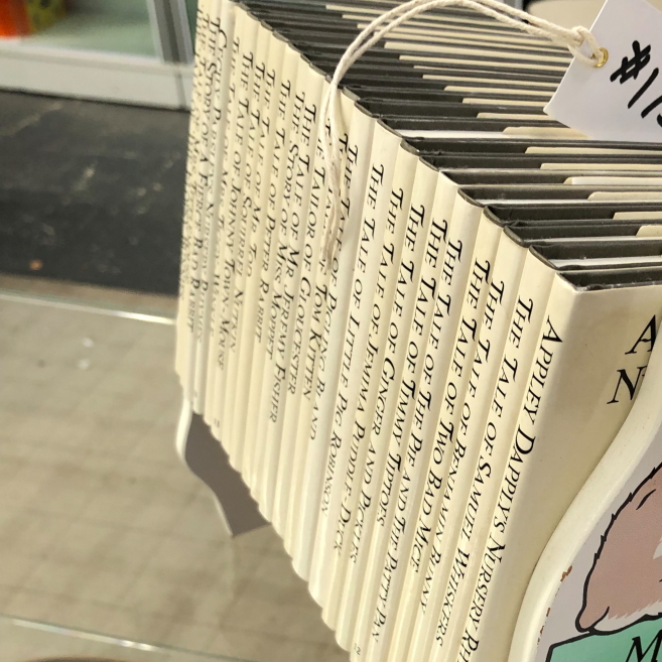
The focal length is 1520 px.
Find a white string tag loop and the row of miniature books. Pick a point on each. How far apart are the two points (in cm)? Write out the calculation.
White string tag loop: at (405, 13), depth ≈ 44.6 cm
Row of miniature books: at (419, 316), depth ≈ 42.8 cm
Difference in the image plane ≈ 9.1 cm
Depth difference = 44.6 − 42.8 = 1.8 cm
Total distance = √(difference in the image plane² + depth difference²) = √(9.1² + 1.8²) = 9.3 cm
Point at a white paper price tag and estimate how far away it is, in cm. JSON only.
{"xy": [656, 82], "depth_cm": 45.6}
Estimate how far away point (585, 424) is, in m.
0.388
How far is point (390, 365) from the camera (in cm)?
44.9
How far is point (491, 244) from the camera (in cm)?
39.2
